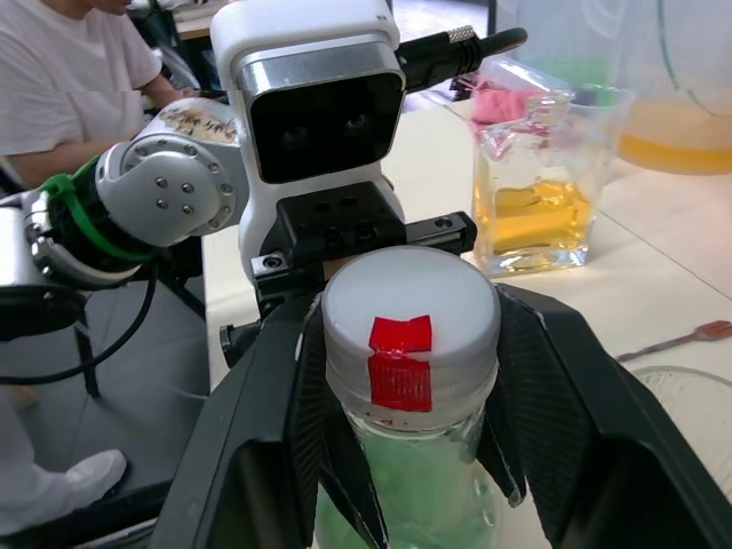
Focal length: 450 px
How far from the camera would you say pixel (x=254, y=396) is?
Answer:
Estimated at 6.2 centimetres.
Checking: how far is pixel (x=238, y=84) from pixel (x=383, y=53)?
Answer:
I get 3.5 centimetres.
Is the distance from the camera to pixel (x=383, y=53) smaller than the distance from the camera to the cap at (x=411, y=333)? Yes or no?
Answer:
No.
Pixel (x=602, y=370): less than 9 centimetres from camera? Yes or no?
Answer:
Yes.
